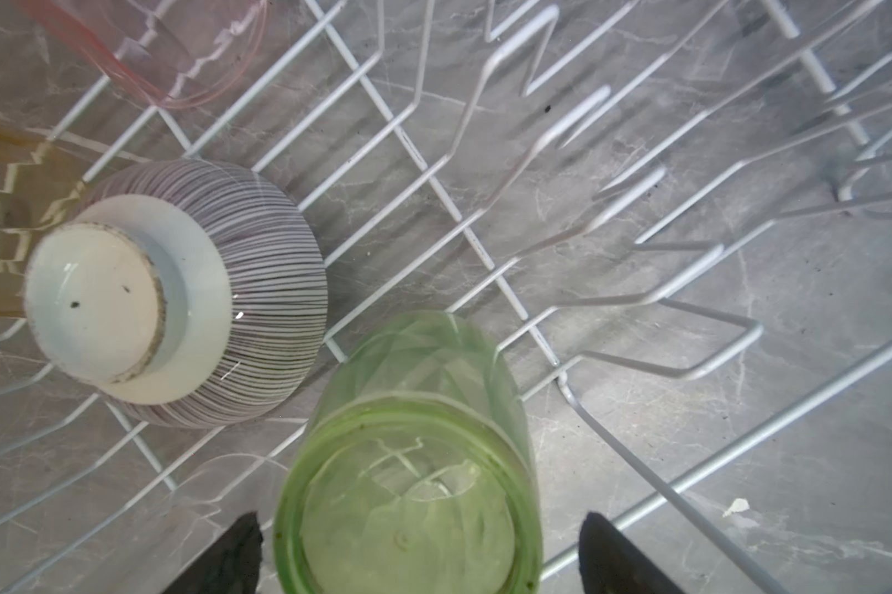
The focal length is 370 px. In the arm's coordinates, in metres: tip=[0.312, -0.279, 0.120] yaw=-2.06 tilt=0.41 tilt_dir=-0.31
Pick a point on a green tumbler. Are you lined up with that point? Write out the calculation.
Green tumbler: pixel (410, 518)
Going straight down, the gripper lands at: (417, 539)
Error right in the image ≈ -0.001 m
Error up in the image ≈ 0.010 m
Image right, in the arm's axes = (cos(yaw), sin(yaw)) = (cos(-2.06), sin(-2.06)) = (-0.470, -0.883)
Image up, in the arm's axes = (-sin(yaw), cos(yaw)) = (0.883, -0.470)
Move = error right × image right + error up × image up = -0.001 × (-0.470, -0.883) + 0.010 × (0.883, -0.470) = (0.009, -0.004) m
Target = tip + move = (0.312, -0.279) + (0.009, -0.004) = (0.321, -0.283) m
Distance to move = √(0.009² + (-0.004)²) = 0.010 m
Lined up (within 0.02 m)? 0.010 < 0.02, so yes
